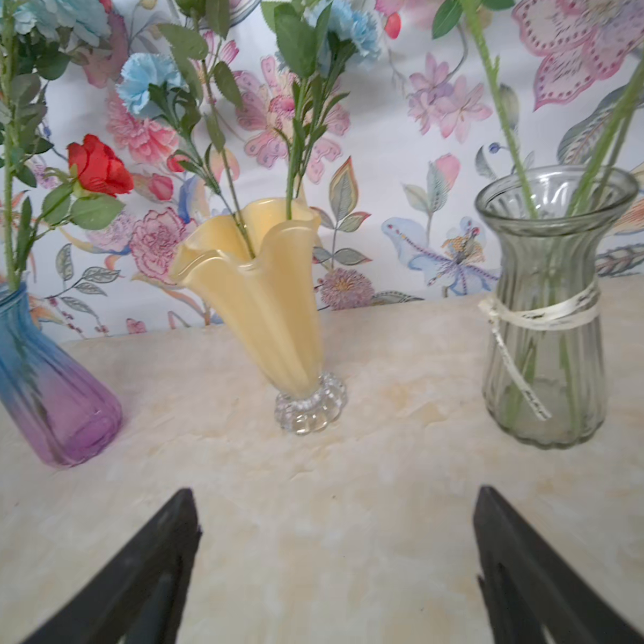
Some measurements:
> In the camera's image, would moving the blue flower @ column 148, row 70 straight to the left head it toward the yellow vase?
no
> Sweeping your gaze from the left side of the picture, which of the blue flower @ column 148, row 70 or the yellow vase would you notice later?
the yellow vase
